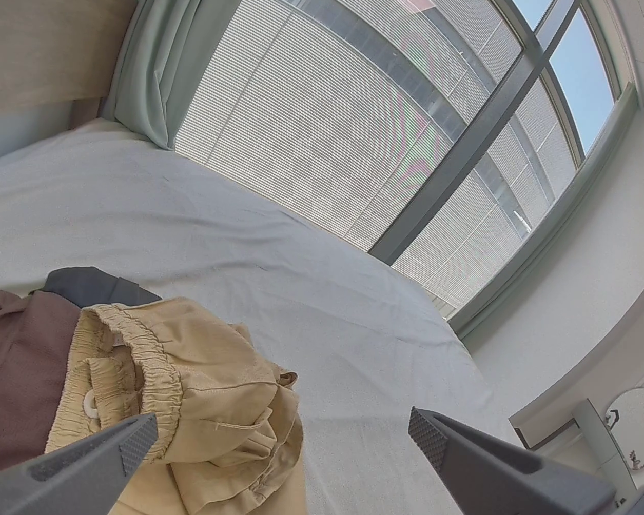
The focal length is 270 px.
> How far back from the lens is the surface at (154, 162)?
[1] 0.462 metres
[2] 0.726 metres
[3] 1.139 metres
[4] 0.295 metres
2
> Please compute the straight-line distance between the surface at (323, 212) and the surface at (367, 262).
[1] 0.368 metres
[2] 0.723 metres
1
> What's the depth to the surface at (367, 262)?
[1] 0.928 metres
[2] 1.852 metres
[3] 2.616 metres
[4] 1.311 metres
4
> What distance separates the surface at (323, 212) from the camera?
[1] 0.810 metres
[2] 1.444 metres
2
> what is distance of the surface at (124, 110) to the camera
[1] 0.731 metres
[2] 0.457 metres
1
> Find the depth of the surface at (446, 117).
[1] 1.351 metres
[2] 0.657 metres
1
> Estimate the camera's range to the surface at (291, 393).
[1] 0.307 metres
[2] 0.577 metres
1
